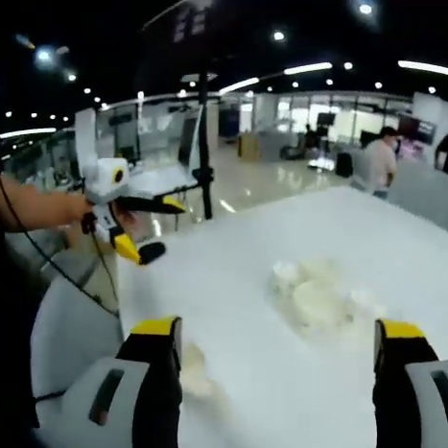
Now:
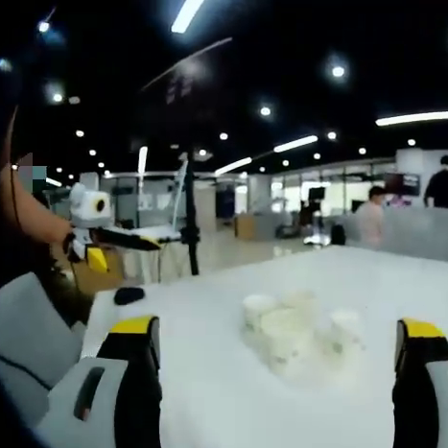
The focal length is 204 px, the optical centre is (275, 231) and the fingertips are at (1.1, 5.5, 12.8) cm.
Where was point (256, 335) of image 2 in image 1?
[283, 299]
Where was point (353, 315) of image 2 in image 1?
[367, 291]
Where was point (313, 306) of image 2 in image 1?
[333, 275]
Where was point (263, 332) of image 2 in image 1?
[293, 301]
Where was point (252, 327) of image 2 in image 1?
[280, 291]
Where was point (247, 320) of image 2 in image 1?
[277, 287]
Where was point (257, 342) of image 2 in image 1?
[284, 306]
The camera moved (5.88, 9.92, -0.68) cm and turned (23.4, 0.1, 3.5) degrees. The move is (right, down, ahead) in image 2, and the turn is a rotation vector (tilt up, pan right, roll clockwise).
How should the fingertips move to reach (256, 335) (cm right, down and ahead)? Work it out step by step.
Same point in image 1: (283, 299)
Lens distortion: too large to triangulate
Depth ≈ 31.1 cm
Right of the camera ≈ -3.3 cm
Down from the camera ≈ 17.5 cm
From the fingertips = (right, down, depth) - fingertips = (-3.3, 17.5, 31.1) - (1.1, 5.5, 12.8) = (-4.4, 12.0, 18.3) cm
Is that point where the fingertips would close? no
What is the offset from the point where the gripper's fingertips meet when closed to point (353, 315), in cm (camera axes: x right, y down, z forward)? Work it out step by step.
Same point in image 1: (367, 291)
Lens distortion: large, but it mostly cancels out here
Without the rotation = (367, 291) rotated by (-23.4, -0.1, -3.5) degrees = (396, 393)
Disparity in y = 393 - 315 = 78 px
Pixels from centre = 393 - 231 = 162 px
Depth = (focal length × move down - pixels from centre × move ahead) / disparity = (204 × 9.92 - 162 × (-0.68)) / 78 = (2023.68 - (-110.16)) / 78 = 2133.84 / 78 = 27.4 cm
Right of the camera ≈ 11.7 cm
Down from the camera ≈ 12.6 cm
From the fingertips = (right, down, depth) - fingertips = (11.7, 12.6, 27.4) - (1.1, 5.5, 12.8) = (10.6, 7.1, 14.6) cm
Is that point where the fingertips would close? no
